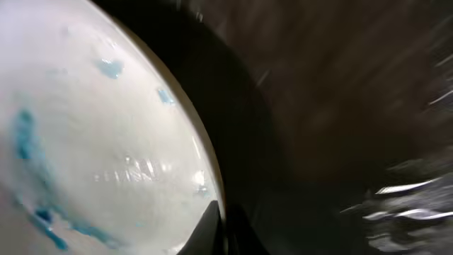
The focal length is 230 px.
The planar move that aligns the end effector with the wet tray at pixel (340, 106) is 44 millimetres to the right and 42 millimetres up.
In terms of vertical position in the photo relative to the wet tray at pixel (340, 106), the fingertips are further down.
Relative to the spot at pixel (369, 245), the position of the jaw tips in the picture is higher.
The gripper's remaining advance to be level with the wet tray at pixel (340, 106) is 10 millimetres.
